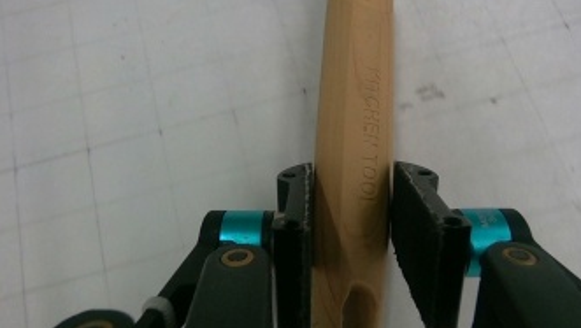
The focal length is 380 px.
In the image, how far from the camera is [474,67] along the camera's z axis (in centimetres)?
12.5

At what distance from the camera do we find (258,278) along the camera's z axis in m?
0.061

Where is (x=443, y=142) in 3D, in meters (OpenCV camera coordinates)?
(0.048, -0.007, 0.119)

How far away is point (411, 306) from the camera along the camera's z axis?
0.105 meters

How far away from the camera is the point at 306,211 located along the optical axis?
0.074 metres

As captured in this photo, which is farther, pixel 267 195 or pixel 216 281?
pixel 267 195

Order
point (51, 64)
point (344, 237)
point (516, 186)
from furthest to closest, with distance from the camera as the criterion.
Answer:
point (51, 64), point (516, 186), point (344, 237)

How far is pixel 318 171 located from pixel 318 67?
0.049 m

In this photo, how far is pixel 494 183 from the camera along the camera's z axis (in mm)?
114

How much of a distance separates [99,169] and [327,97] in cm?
7.7

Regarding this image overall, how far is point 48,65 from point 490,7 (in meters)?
0.155

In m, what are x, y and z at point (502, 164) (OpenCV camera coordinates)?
(0.066, 0.000, 0.115)

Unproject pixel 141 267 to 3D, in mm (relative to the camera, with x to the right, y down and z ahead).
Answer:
(-44, 31, 114)

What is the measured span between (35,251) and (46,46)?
71 millimetres

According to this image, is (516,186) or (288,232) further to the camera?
(516,186)

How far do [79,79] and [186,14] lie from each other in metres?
0.042

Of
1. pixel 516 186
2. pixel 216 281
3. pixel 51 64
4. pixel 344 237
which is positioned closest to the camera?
pixel 216 281

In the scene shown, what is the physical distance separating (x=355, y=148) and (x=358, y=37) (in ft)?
0.101

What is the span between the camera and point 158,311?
0.064 metres

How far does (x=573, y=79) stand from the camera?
12.2 cm

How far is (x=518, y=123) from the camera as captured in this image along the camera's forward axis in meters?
0.119

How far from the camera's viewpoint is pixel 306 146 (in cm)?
12.1
